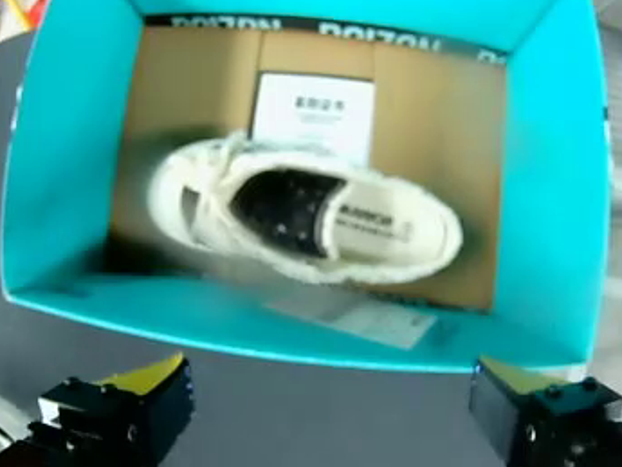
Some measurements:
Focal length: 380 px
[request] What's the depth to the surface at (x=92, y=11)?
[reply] 25.3cm
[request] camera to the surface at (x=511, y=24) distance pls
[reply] 26.9cm
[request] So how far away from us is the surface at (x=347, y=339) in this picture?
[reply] 22.4cm
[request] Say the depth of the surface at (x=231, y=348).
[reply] 19.4cm
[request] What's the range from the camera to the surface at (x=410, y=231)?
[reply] 29.7cm
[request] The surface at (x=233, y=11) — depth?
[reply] 31.5cm
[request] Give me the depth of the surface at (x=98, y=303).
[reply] 23.0cm
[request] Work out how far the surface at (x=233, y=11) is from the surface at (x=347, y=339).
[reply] 30.5cm
